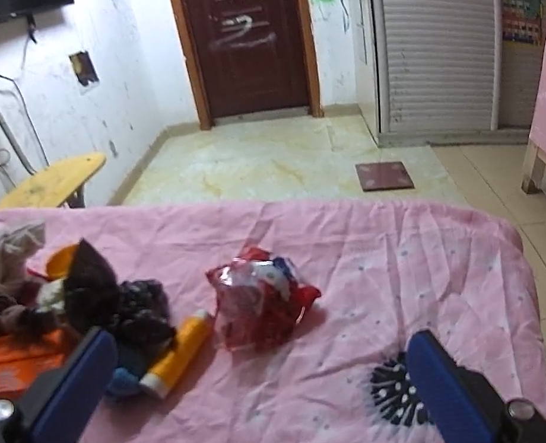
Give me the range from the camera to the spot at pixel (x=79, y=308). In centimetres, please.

Approximately 16.7 centimetres

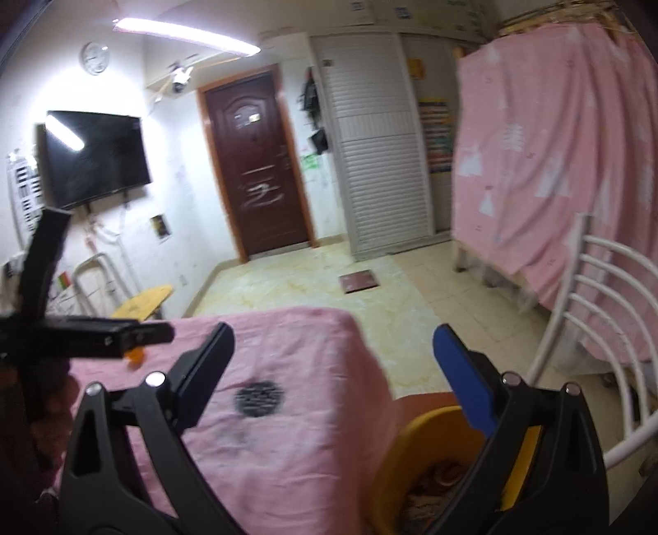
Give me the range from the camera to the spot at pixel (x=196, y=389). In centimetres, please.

Approximately 6.9 centimetres

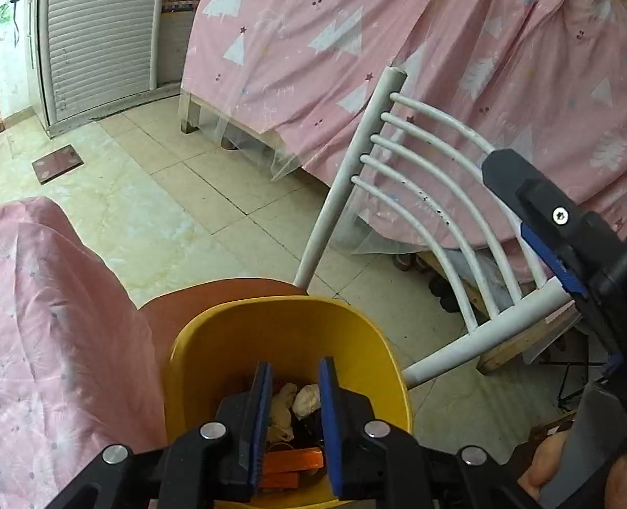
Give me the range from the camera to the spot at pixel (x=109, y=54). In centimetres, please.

Approximately 130.7 centimetres

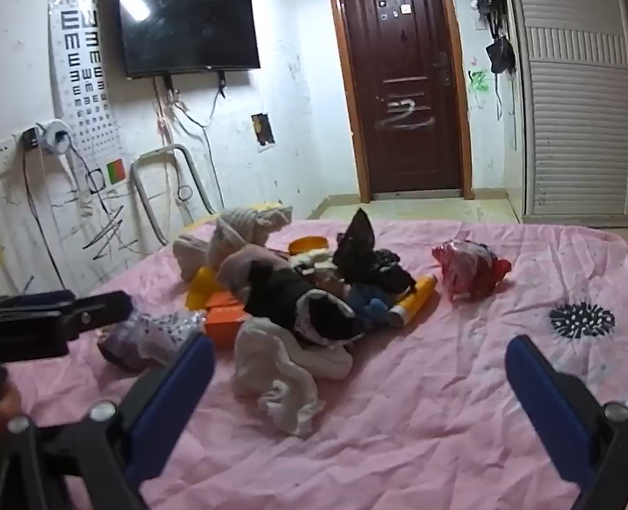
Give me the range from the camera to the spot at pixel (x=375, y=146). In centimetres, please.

Approximately 261.1 centimetres

